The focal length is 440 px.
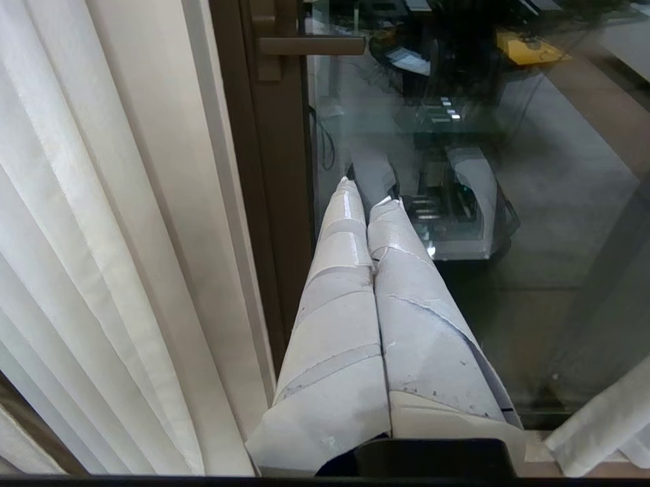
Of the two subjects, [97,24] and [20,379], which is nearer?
[97,24]

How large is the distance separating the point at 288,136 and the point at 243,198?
11.4 centimetres

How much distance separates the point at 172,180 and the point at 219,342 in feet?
1.081

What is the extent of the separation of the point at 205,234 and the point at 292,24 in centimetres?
27.2

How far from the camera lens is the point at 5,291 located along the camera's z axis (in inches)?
17.64

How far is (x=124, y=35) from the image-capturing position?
1.316ft

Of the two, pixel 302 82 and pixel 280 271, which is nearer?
pixel 302 82

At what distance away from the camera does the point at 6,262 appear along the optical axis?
428 mm

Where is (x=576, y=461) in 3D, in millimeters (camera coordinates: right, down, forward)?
(632, 548, 1073)

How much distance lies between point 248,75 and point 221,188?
0.445 feet

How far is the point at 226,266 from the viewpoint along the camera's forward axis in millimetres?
609

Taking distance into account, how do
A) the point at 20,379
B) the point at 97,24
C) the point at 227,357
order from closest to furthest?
the point at 97,24
the point at 20,379
the point at 227,357

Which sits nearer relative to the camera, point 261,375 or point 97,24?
point 97,24

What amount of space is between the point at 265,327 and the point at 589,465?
87.4 centimetres

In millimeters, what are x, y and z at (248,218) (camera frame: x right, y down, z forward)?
(-112, -37, 657)

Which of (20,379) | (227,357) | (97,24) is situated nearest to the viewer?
(97,24)

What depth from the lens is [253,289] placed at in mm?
724

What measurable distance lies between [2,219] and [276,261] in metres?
0.391

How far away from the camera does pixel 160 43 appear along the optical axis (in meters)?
0.408

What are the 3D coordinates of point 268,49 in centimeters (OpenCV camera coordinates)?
(-6.3, -21.8, 49.6)

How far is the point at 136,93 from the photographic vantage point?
1.436 ft

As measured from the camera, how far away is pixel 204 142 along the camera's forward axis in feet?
1.573

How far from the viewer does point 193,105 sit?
0.449 metres
